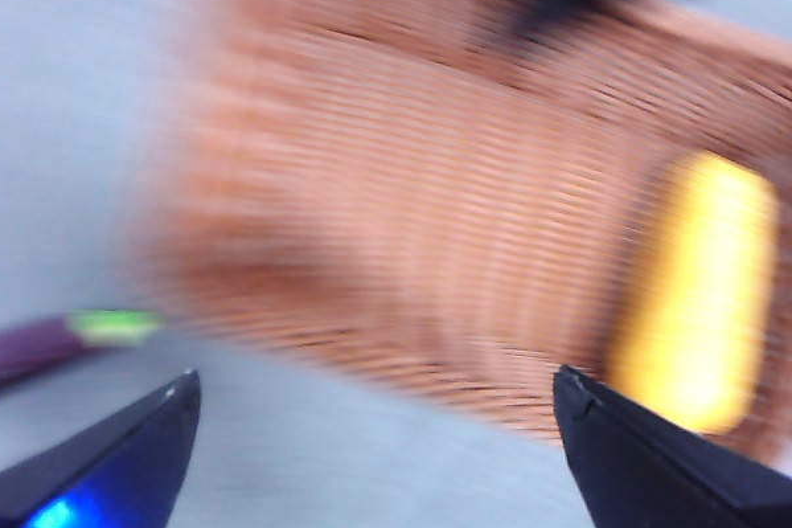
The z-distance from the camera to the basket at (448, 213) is 13.7 inches.
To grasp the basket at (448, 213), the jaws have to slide right.
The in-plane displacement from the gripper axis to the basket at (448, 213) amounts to 1.6 inches right and 0.8 inches down.
